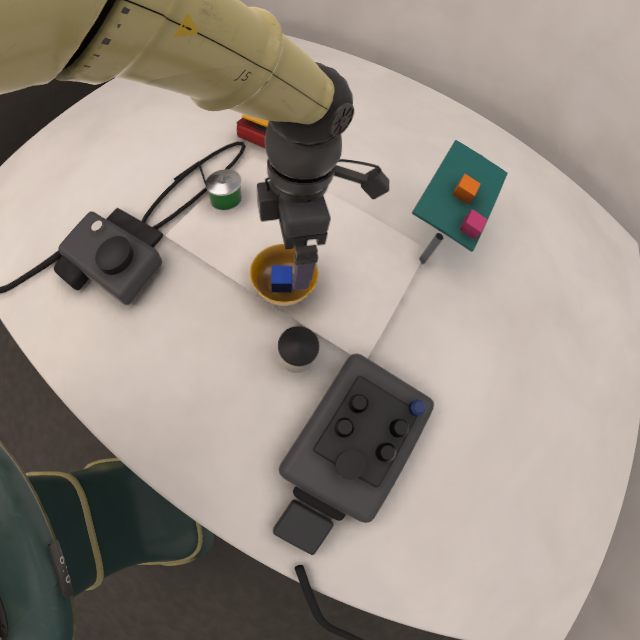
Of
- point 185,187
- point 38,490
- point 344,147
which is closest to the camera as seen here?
point 38,490

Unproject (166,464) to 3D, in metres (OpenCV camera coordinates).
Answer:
(-0.233, 0.220, 0.433)

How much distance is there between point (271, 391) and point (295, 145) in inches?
14.06

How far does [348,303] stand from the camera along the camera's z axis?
567mm

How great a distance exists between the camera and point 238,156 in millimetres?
666

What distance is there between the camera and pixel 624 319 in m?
0.68

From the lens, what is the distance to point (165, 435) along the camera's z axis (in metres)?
0.45

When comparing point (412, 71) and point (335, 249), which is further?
point (412, 71)

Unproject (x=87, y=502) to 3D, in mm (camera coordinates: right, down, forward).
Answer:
(-502, 394, 513)

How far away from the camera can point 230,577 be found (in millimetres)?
944

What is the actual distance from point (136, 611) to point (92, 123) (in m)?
1.75

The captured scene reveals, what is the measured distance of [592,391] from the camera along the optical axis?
0.58 metres

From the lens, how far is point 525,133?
0.97 metres

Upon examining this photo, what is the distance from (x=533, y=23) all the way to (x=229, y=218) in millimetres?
1169

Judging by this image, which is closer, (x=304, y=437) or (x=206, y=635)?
(x=304, y=437)

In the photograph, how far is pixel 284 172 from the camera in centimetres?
28.8

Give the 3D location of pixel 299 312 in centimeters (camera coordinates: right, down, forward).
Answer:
(-3.4, -1.2, 54.9)

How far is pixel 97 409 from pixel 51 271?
317 mm

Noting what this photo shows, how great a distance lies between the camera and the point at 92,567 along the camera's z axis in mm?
433

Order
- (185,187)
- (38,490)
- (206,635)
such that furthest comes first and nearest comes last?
(206,635)
(185,187)
(38,490)

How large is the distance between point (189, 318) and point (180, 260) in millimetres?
119

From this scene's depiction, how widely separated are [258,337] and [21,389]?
1.41 metres

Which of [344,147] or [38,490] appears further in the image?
[344,147]
